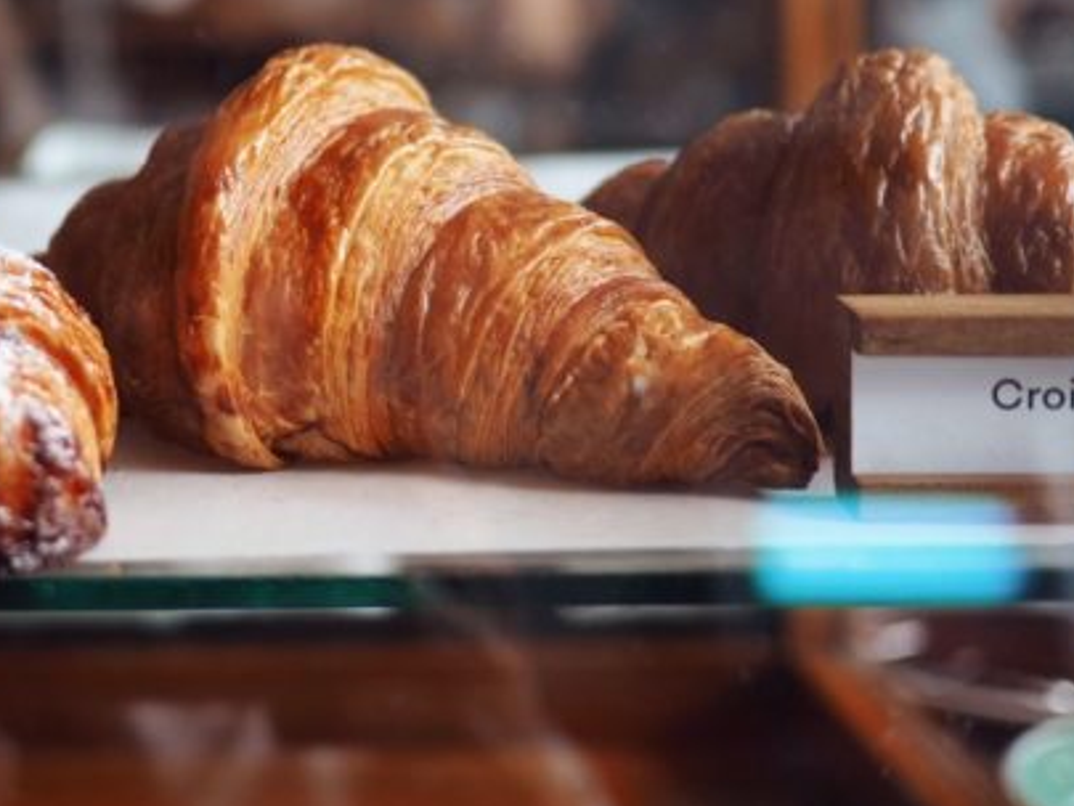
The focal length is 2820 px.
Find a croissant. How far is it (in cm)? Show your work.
Position in the image: (404, 300)
Endpoints: (80, 205), (818, 433)
Span in the image = sqrt((818 - 80)^2 + (433 - 205)^2) = 772 px
True span: about 14.5 cm
Distance = focal length * true span / span in the image = 2820 * 14.5 / 772 = 53.0 cm
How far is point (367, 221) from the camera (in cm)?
53.1
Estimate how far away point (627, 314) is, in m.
0.53
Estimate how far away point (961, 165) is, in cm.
54.2
